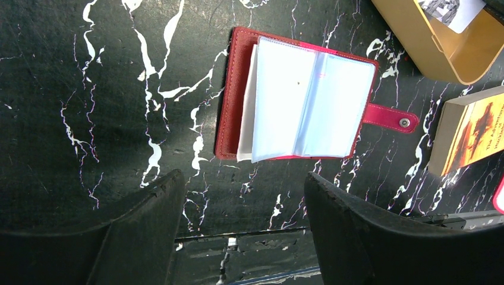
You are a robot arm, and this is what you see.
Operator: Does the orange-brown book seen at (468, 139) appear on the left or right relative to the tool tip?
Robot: Confirmed: right.
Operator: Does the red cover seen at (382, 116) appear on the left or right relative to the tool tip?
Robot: Confirmed: right.
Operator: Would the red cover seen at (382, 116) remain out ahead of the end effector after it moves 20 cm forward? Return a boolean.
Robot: false
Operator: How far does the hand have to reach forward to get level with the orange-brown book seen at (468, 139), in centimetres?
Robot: Around 14.9 cm forward.
